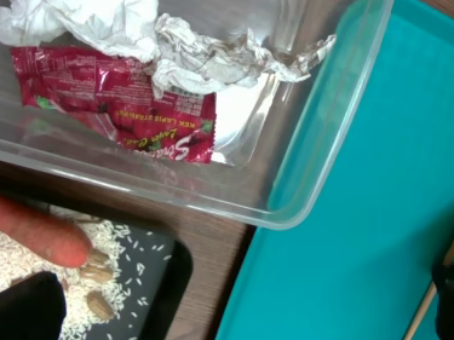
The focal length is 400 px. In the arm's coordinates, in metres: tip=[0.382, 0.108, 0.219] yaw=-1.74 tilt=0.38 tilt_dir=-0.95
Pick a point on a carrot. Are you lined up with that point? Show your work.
Carrot: pixel (52, 237)
Going straight down, the gripper lands at: (177, 155)
Error right in the image ~ -0.085 m
Error up in the image ~ -0.057 m
Image right, in the arm's axes = (cos(yaw), sin(yaw)) = (cos(-1.74), sin(-1.74)) = (-0.168, -0.986)
Image up, in the arm's axes = (-sin(yaw), cos(yaw)) = (0.986, -0.168)
Move = error right * image right + error up * image up = -0.085 * (-0.168, -0.986) + (-0.057) * (0.986, -0.168) = (-0.042, 0.093) m
New position = tip + move = (0.382, 0.108) + (-0.042, 0.093) = (0.340, 0.201) m
Length of the move = sqrt((-0.042)**2 + 0.093**2) = 0.102 m
Lined up (within 0.02 m)? 0.102 >= 0.02, so no
